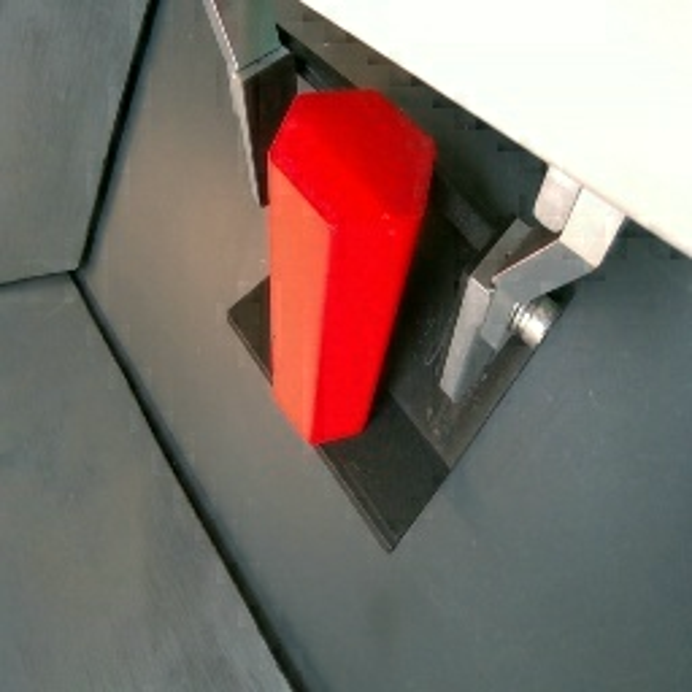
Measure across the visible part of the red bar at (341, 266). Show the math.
Real span: about 4.2 cm
Endpoints: (272, 255), (403, 277)
Span in the image = sqrt((403 - 272)^2 + (277 - 255)^2) = 133 px
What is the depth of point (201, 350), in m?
0.285
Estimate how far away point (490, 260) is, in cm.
11.0
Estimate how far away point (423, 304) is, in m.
0.195
